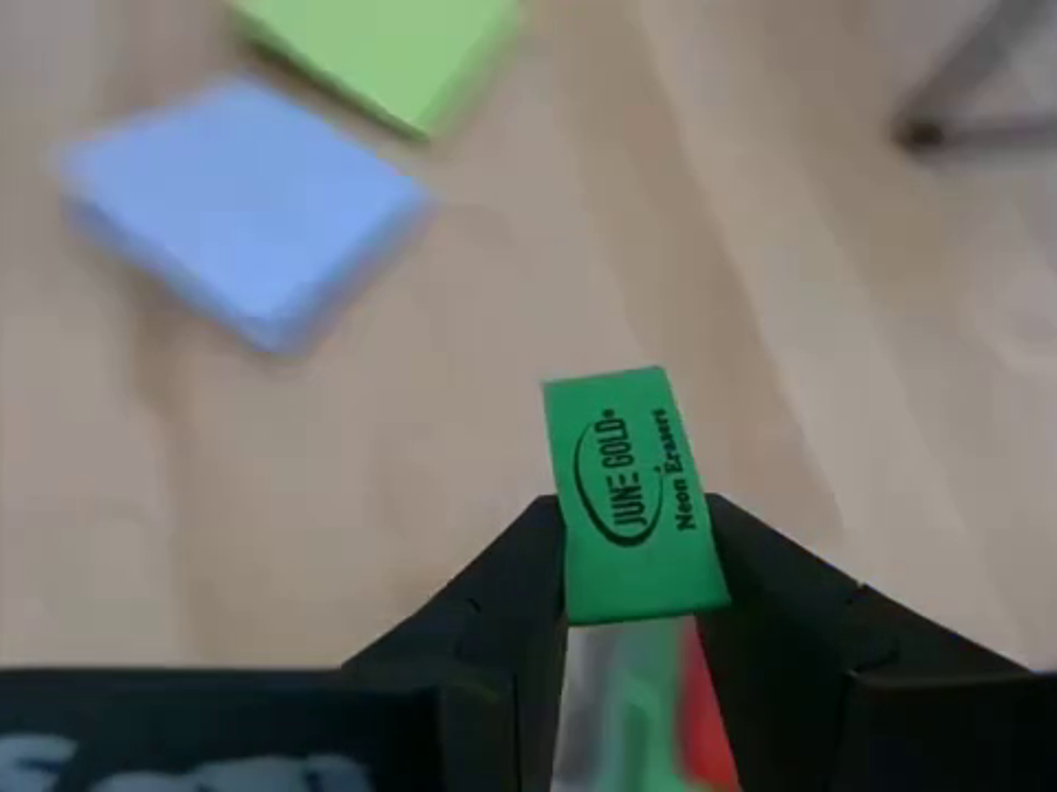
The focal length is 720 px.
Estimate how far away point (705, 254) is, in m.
0.258
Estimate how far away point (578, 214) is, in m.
0.253
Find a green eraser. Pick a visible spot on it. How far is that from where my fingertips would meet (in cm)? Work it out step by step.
Where the fingertips would meet: at (626, 520), depth ≈ 10.9 cm
Green eraser: at (635, 496), depth ≈ 9.9 cm
Forward = object depth − fingertip depth = 9.9 − 10.9 = -1.0 cm
Right of the fingertips ≈ 0.0 cm
Down from the fingertips ≈ -0.5 cm
Distance = √(forward² + right² + down²) = √((-1.0)² + 0.0² + (-0.5)²) = 1.1 cm
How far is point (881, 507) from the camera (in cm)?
23.6
